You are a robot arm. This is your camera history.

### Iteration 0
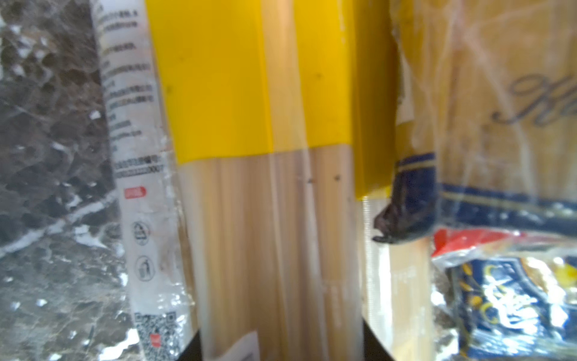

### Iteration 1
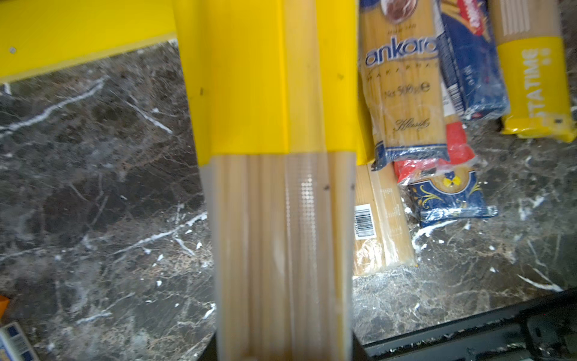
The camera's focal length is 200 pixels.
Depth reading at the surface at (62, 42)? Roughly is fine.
308 mm
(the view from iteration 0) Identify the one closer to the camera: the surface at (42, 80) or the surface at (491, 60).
The surface at (491, 60)
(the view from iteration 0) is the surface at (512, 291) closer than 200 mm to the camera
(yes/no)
Yes
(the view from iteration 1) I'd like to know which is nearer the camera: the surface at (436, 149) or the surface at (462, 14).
The surface at (436, 149)
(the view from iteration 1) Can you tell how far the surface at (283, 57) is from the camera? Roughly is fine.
58 mm
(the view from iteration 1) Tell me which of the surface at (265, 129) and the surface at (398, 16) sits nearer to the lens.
The surface at (265, 129)
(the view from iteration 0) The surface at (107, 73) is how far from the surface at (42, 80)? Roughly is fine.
75 mm
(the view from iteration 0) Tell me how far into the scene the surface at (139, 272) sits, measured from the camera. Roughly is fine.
91 mm
